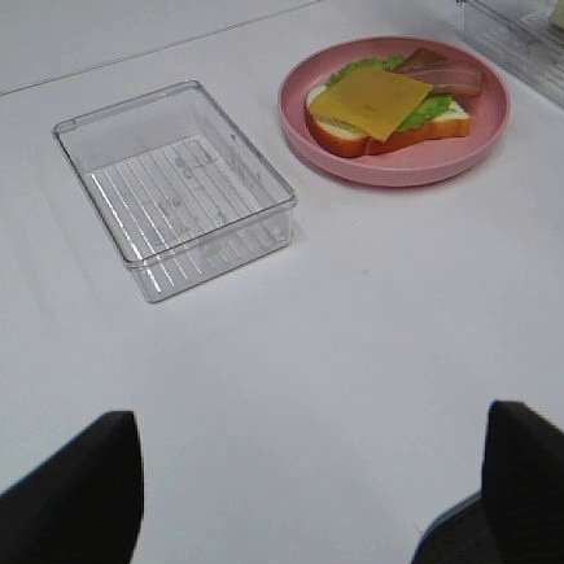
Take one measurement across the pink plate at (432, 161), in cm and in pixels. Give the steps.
True span ≈ 20.5 cm
Opposite edges: (280, 111), (507, 111)
Span in pixels = 507 - 280 = 227 px
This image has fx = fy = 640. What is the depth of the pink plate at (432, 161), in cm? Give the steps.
Distance = focal length * true span / span in pixels = 640 * 20.5 / 227 = 57.8 cm
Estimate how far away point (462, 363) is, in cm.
42.8
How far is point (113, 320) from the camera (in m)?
0.460
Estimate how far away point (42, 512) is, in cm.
8.3
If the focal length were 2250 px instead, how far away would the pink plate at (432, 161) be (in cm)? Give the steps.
Distance = focal length * true span / span in pixels = 2250 * 20.5 / 227 = 203.2 cm
